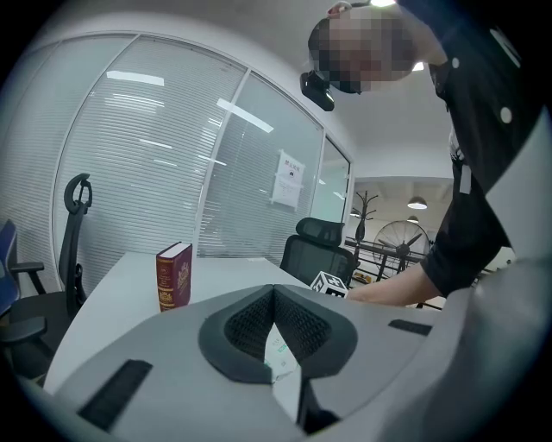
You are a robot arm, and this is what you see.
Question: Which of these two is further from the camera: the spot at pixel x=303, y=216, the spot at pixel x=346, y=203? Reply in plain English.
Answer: It's the spot at pixel x=346, y=203.

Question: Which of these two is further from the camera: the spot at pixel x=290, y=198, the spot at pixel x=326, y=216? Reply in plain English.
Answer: It's the spot at pixel x=326, y=216.

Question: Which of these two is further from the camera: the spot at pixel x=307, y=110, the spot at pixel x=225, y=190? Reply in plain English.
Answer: It's the spot at pixel x=307, y=110.

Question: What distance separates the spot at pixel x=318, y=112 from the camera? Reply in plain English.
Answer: Approximately 4.2 feet.

